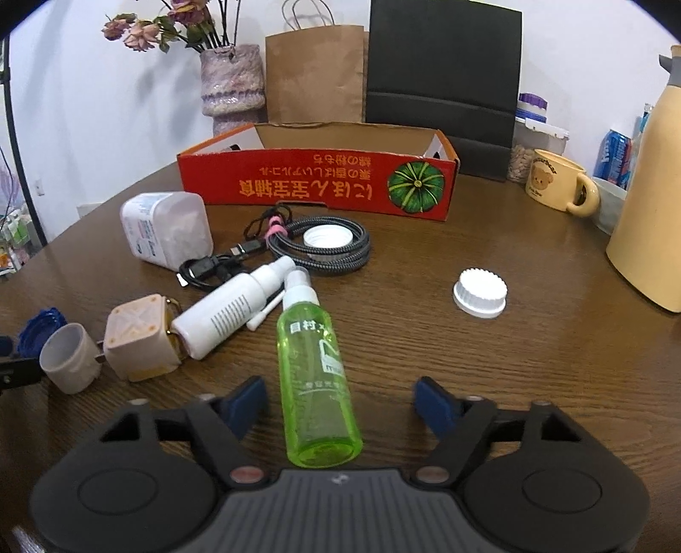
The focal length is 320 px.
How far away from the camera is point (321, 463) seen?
0.127 m

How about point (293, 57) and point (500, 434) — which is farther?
point (293, 57)

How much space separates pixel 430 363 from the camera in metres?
0.182

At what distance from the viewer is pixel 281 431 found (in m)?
0.148

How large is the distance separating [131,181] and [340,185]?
34.86 inches

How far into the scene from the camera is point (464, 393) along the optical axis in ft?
0.540

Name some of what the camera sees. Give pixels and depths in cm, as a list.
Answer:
- red cardboard box (319, 179): 32.0 cm
- cotton swab box (168, 230): 21.8 cm
- white cap (480, 292): 20.8 cm
- vase (232, 85): 46.6 cm
- green spray bottle (317, 374): 13.7 cm
- black bag (443, 77): 39.3 cm

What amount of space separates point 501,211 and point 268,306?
1.087ft

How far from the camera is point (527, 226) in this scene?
33.9 cm

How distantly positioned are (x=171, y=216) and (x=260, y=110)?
1.600 ft

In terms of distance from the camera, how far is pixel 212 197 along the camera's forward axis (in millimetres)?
357

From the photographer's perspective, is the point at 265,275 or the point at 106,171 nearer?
the point at 265,275

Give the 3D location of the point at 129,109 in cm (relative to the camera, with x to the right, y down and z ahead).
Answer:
(-62.8, -58.1, 63.5)

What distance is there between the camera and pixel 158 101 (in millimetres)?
612

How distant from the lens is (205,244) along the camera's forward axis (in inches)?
9.88

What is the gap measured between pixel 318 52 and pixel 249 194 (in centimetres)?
36.2

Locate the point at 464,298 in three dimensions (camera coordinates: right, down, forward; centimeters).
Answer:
(8.8, -0.6, 21.5)

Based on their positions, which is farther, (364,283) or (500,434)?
(364,283)
